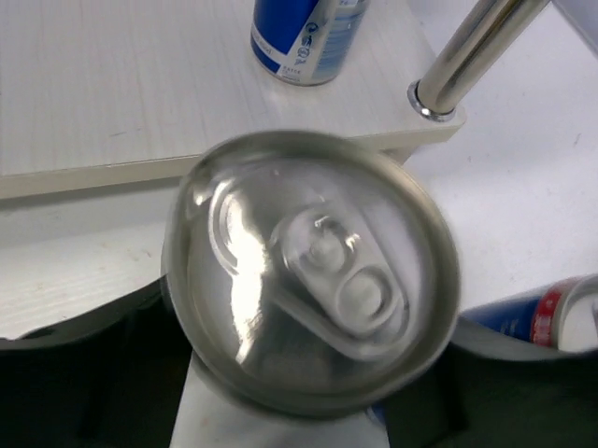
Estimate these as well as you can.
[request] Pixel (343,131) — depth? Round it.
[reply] About 19 cm.
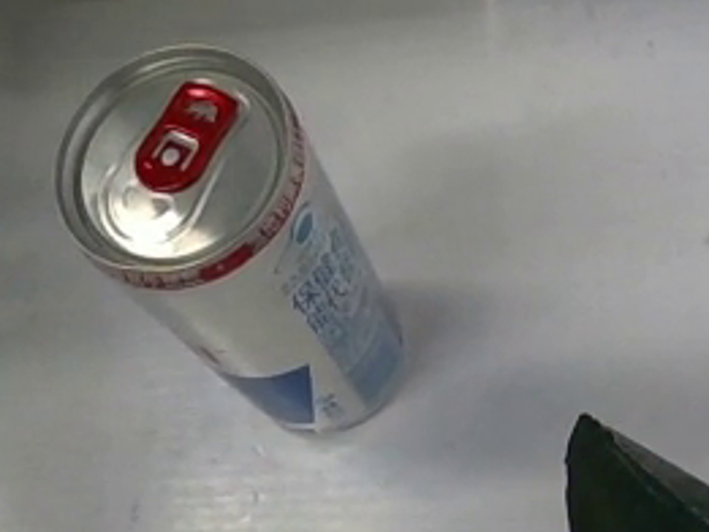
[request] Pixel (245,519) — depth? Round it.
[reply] About 32 cm.
